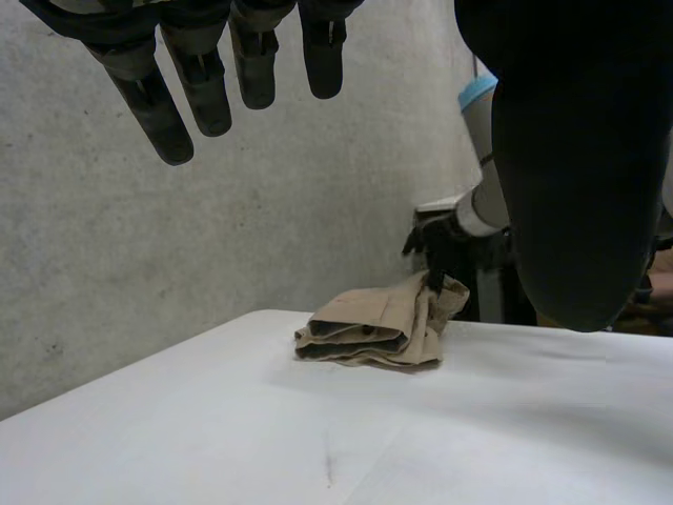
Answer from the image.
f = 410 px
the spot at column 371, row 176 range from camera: 1.479 m
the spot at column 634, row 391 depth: 0.432 m
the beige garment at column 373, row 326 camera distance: 0.593 m
